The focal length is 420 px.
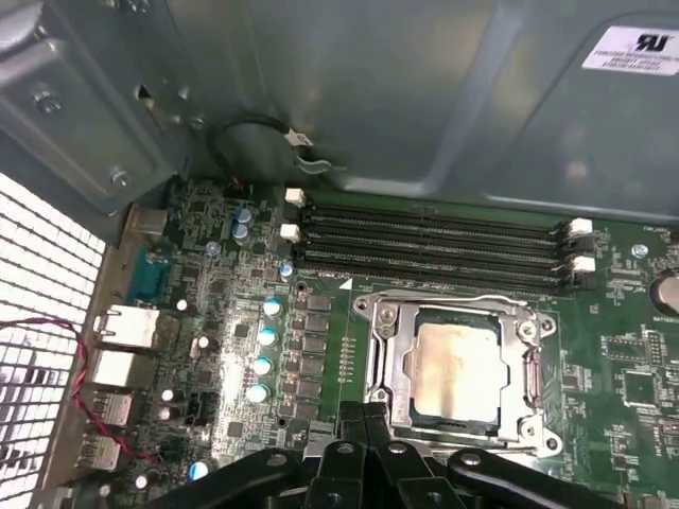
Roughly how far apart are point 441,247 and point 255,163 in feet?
0.351

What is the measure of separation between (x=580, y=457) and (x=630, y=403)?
0.037 m

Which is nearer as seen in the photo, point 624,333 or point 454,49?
point 454,49

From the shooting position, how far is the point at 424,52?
0.468 feet

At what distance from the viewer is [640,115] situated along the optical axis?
155 millimetres

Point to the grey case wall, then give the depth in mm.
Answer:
(371, 95), 167 mm

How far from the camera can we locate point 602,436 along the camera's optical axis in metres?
0.197

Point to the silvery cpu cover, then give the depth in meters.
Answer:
(395, 371), 0.199 meters

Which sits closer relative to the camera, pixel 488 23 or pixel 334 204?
pixel 488 23

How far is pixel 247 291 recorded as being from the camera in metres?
0.217

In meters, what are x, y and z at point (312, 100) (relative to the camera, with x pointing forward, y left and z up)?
(0.173, 0.010, 0.066)

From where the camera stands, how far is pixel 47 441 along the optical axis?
0.159 metres

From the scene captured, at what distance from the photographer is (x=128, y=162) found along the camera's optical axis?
160mm

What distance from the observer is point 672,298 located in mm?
211

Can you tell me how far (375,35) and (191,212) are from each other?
13.9cm

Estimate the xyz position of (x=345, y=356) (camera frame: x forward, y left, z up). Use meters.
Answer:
(0.207, -0.004, -0.048)

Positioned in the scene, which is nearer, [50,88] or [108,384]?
[50,88]

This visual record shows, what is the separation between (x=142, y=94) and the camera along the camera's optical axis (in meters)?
0.150

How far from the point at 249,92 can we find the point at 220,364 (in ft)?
0.413
